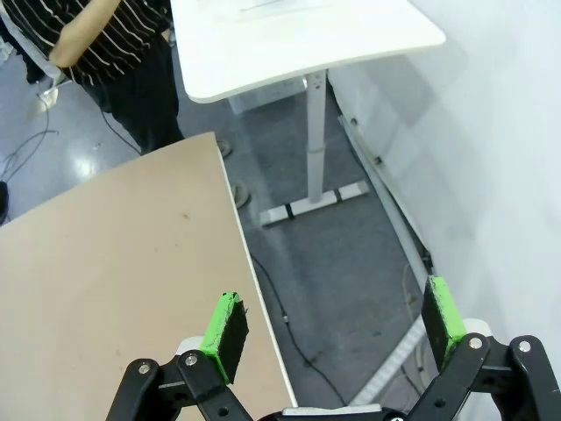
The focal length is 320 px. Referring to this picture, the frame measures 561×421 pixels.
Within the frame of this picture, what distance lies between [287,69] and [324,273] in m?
0.951

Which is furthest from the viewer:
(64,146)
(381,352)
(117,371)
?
(64,146)

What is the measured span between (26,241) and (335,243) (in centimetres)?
119.4

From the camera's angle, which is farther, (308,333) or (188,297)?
(308,333)

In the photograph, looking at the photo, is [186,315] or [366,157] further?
[366,157]

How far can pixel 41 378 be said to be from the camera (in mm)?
370

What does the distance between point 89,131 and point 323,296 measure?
1.847 m

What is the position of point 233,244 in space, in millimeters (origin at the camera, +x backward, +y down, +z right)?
(-464, 35, -61)

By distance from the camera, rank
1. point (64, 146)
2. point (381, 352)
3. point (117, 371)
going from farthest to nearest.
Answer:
1. point (64, 146)
2. point (381, 352)
3. point (117, 371)

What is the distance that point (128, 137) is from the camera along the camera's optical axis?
72.09 inches

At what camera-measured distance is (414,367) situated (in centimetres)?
112.2

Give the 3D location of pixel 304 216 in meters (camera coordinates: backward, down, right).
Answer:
(-1.494, -0.020, 0.136)

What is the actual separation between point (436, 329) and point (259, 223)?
55.16 inches

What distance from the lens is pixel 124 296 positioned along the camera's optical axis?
0.433 metres

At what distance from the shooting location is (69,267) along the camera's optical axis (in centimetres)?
45.8

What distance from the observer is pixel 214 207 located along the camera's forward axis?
1.620 ft

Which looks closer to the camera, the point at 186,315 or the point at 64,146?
the point at 186,315

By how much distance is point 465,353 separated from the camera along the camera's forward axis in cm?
7.5

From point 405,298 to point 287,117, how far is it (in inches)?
46.28

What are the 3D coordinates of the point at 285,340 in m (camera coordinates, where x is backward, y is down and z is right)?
(-1.251, 0.493, 0.040)

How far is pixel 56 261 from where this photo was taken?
46.4cm

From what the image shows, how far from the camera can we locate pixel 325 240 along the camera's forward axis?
142.5 centimetres

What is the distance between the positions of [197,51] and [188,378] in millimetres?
718
